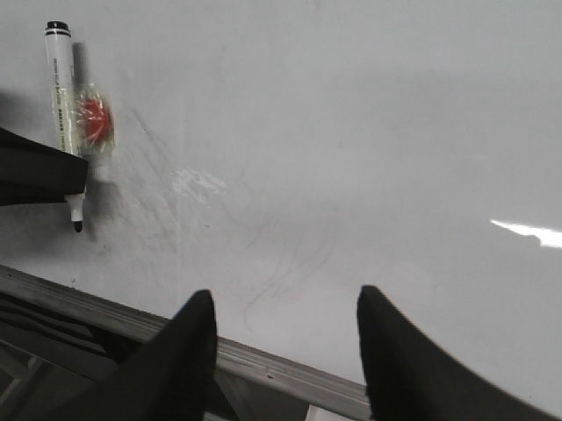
The point at (255, 235) is at a depth of 26.4 cm.
Between the point at (318, 329) and the point at (165, 297), the one that lies farther from the camera is the point at (165, 297).
Looking at the point at (11, 252) and the point at (342, 346), the one further back is the point at (11, 252).
Given the point at (243, 57) and the point at (92, 293), the farther one from the lens is the point at (92, 293).
The point at (92, 293) and the point at (318, 329) sit about 17.2 cm from each other.
The point at (243, 57) and the point at (165, 297) sit about 16.5 cm from each other.
